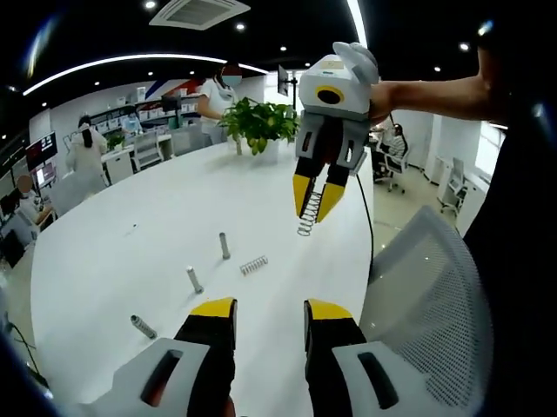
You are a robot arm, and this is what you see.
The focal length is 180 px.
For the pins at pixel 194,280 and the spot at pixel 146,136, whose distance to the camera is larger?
spot at pixel 146,136
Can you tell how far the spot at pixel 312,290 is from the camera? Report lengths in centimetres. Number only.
28.5
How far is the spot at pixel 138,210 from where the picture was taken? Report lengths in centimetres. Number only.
49.5
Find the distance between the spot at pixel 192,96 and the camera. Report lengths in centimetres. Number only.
443.0
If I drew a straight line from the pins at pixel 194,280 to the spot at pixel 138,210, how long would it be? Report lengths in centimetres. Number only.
42.3
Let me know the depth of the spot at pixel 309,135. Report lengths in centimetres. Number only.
20.0
